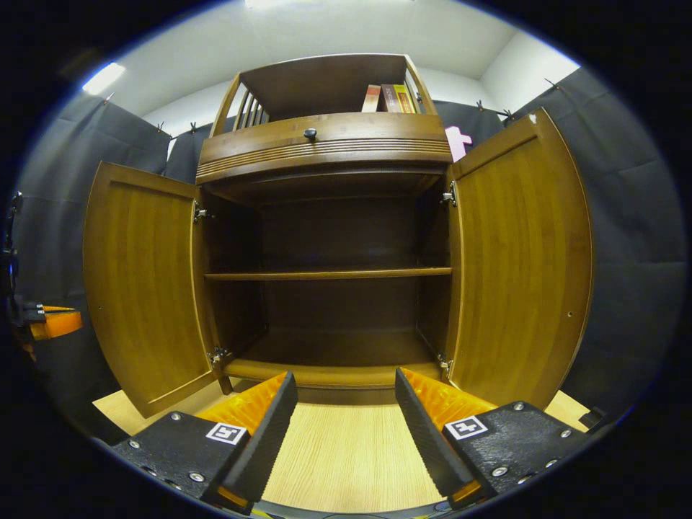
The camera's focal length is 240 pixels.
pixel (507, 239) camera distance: 26.1 centimeters
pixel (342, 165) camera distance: 43.3 centimeters
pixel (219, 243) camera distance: 55.3 centimeters
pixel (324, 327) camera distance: 85.3 centimeters
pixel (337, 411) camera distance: 45.3 centimeters
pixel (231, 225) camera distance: 61.9 centimeters
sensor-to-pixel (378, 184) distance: 55.7 centimeters
